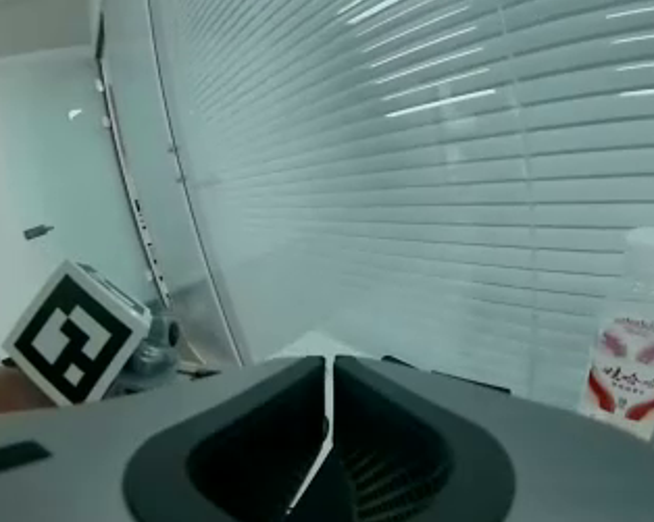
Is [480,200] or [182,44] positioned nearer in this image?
[480,200]

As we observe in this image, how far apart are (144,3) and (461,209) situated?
111.8cm

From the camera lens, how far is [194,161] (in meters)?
0.785

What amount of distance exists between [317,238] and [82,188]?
2551 millimetres

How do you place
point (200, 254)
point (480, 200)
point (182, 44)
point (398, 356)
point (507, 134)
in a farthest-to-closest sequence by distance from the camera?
point (200, 254), point (182, 44), point (398, 356), point (480, 200), point (507, 134)

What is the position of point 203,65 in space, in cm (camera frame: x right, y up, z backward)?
(-28.0, 42.3, -58.7)

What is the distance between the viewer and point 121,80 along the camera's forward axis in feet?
3.979

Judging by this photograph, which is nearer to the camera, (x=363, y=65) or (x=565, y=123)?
(x=565, y=123)

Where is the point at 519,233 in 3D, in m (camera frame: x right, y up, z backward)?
(0.188, 0.022, -0.277)

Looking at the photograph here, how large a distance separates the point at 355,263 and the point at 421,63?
294 millimetres

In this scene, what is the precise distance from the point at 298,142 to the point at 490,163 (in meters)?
0.292

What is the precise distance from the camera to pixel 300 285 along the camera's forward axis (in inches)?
24.41

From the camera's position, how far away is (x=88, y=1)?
5.500 feet

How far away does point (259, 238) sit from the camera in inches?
26.33

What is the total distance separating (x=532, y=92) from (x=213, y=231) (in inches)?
32.21

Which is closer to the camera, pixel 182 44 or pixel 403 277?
pixel 403 277

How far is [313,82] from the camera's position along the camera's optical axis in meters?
0.390

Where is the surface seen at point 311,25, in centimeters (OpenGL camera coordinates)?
(-2.4, 31.2, -34.9)

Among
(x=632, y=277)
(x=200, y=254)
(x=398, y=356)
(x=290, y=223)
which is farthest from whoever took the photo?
(x=200, y=254)

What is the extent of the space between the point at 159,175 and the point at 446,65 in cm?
113.6

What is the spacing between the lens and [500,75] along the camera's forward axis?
8.90 inches

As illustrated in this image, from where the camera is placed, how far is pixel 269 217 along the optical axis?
605 millimetres

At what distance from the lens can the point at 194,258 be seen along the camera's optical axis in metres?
1.054
